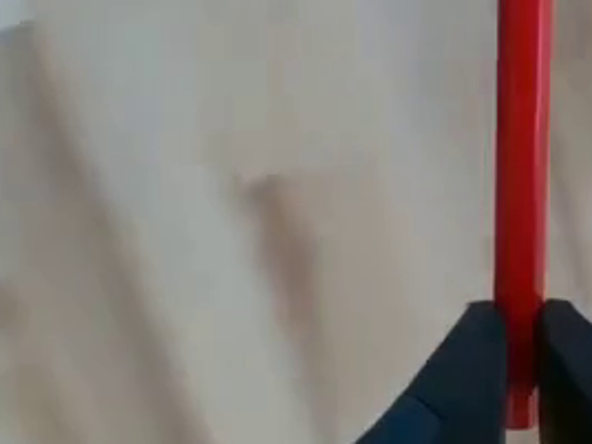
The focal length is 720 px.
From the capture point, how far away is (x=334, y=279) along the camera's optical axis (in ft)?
0.645

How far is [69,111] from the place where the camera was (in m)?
0.209

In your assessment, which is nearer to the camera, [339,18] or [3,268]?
[339,18]

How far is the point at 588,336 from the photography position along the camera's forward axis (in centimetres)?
8.6

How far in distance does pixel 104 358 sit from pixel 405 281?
101 mm

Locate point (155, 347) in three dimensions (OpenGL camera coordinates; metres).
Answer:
(-0.040, -0.037, -0.228)

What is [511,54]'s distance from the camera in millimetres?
84

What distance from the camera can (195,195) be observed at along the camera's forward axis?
204 millimetres

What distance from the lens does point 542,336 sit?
0.087 meters

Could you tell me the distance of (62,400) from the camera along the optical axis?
25.0 centimetres

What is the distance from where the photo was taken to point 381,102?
0.174 m

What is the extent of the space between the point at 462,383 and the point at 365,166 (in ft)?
0.364

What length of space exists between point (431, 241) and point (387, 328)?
29mm

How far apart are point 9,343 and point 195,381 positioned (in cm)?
6.3

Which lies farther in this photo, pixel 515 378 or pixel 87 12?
pixel 87 12

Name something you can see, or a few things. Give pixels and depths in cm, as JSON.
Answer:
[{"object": "red stick", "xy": [526, 58], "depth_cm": 8.4}]

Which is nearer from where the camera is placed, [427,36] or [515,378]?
[515,378]

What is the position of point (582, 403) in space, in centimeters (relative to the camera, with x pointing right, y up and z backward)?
(2.9, -1.9, -6.9)
